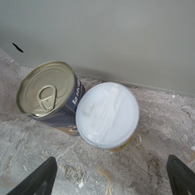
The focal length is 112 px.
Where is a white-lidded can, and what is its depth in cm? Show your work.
Pixel: (107, 114)
Edges: (96, 146), (119, 83)
Apparent size = √((119 − 96)² + (146 − 83)²) = 67 px
Actual size ≈ 7.2 cm
Distance = focal length × actual size ÷ apparent size = 112 × 7.2 ÷ 67 = 12.0 cm
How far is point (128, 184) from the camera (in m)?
0.17
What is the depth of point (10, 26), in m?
0.20
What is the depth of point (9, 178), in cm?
19.8
